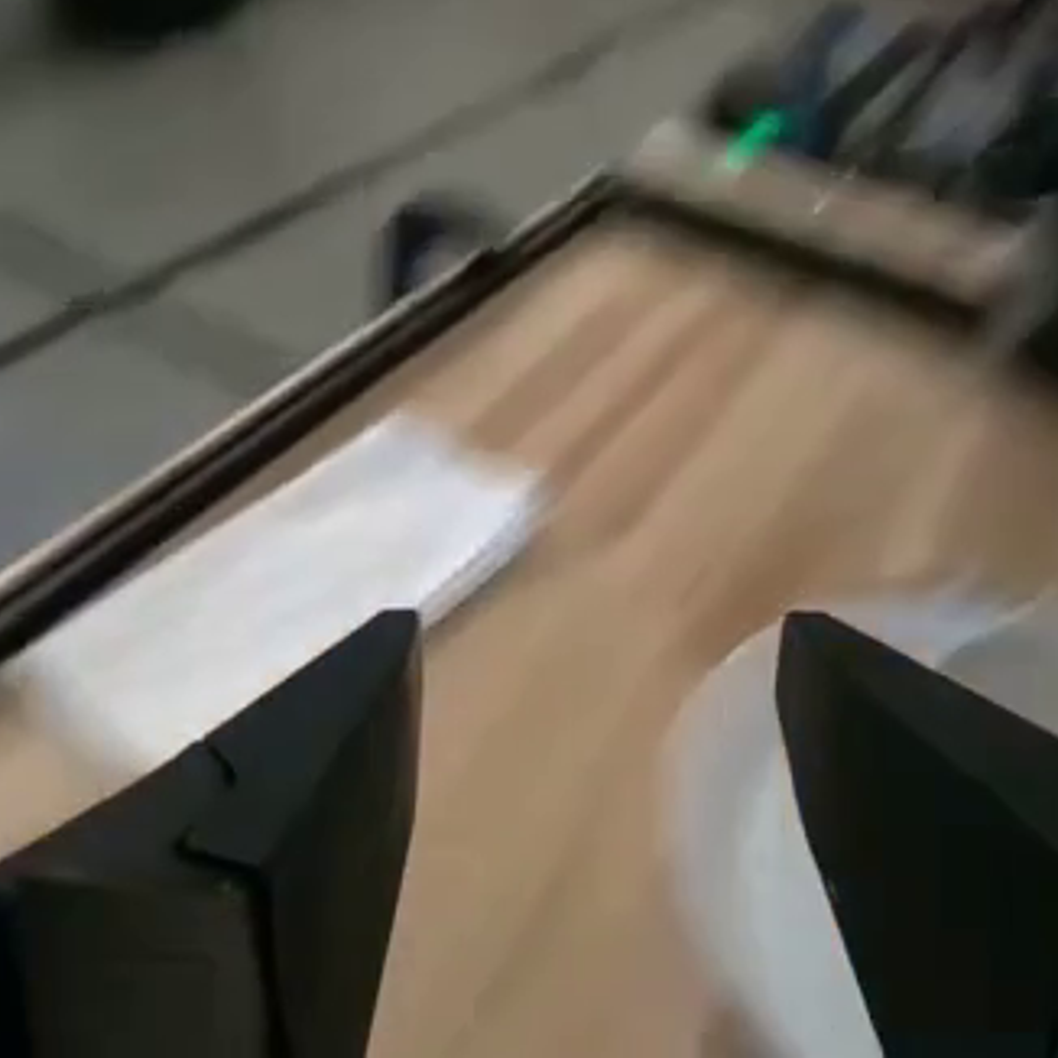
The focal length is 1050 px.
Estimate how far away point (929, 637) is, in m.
0.497
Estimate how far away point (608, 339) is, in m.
0.703
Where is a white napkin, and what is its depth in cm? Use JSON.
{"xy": [400, 520], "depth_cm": 53.5}
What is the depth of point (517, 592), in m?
0.518
